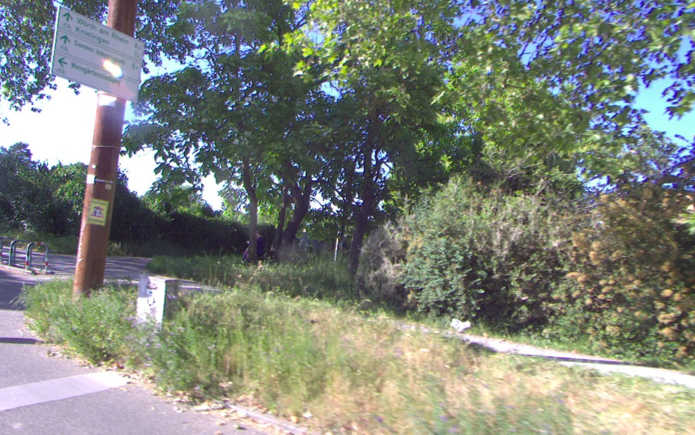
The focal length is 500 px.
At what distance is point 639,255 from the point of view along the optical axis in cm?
806

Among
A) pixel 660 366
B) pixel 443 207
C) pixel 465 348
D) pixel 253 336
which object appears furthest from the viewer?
pixel 443 207

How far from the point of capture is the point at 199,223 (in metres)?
23.3

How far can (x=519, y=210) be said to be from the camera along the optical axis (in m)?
9.30

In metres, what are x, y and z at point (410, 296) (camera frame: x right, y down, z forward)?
(1.26, 1.52, 9.92)

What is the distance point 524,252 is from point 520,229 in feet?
3.99

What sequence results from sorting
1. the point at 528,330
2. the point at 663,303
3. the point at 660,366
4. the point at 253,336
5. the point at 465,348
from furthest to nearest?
the point at 528,330, the point at 663,303, the point at 660,366, the point at 465,348, the point at 253,336

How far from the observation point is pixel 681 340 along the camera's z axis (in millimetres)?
7727

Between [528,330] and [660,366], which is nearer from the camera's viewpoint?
[660,366]

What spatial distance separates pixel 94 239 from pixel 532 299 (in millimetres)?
7071

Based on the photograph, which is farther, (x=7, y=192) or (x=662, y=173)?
(x=7, y=192)

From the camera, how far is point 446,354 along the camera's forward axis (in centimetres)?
514

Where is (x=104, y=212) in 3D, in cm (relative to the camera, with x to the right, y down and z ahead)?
(-300, -5, 624)

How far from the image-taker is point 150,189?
1136cm

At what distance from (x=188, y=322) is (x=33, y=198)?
1939 centimetres

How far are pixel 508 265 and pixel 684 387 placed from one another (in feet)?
12.1

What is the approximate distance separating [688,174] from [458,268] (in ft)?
12.7

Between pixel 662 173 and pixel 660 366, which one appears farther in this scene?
pixel 662 173

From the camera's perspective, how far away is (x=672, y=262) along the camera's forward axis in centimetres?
797

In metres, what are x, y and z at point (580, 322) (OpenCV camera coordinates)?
(4.00, 1.73, 8.46)

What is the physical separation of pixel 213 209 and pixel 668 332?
2297 centimetres

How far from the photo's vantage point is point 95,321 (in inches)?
204

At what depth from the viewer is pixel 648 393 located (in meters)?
5.29
